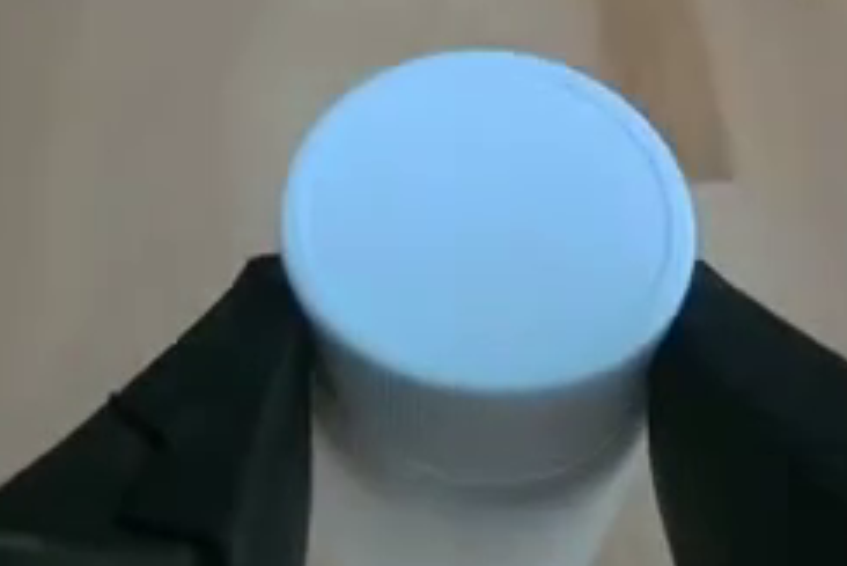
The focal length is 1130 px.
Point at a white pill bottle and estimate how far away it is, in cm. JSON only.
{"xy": [487, 328], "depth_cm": 8.8}
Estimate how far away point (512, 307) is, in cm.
8.9
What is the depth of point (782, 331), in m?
0.088
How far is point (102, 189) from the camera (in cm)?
21.8
